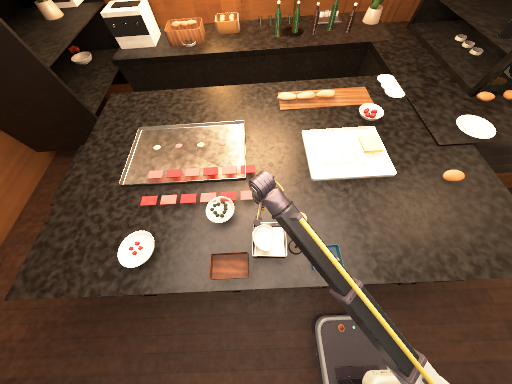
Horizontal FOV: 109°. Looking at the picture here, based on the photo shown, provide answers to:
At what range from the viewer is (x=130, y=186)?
4.525 feet

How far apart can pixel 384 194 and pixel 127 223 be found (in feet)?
5.828

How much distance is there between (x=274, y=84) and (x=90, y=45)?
2.944 m

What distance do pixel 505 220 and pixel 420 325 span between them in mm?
1121

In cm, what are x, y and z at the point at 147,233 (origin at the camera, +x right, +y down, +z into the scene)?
(-69.1, 26.4, 117.0)

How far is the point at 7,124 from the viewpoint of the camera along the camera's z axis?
2127 millimetres

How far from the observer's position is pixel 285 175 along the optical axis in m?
1.377

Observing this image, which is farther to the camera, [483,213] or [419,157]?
[419,157]

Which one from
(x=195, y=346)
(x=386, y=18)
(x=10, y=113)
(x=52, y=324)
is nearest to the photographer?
(x=195, y=346)

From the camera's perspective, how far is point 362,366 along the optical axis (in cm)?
133.3

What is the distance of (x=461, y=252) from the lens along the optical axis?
3.528 feet

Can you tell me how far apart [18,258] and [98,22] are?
3118 millimetres

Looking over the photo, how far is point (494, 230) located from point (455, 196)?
0.261 meters

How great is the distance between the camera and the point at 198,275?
1.082 meters

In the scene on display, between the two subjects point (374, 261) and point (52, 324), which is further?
point (52, 324)

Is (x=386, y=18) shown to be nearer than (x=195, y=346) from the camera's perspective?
No

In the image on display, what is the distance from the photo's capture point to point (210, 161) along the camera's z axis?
1.463 metres

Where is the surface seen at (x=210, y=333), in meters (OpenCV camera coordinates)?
(-0.414, 1.288, 1.673)

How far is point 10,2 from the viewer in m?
2.213

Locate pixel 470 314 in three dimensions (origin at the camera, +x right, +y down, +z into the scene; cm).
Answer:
(192.8, 110.1, 165.2)

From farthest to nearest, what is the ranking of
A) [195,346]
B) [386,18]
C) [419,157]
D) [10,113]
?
[386,18] → [10,113] → [195,346] → [419,157]

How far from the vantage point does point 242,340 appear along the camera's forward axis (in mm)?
1639

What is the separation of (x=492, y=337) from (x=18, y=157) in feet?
17.696
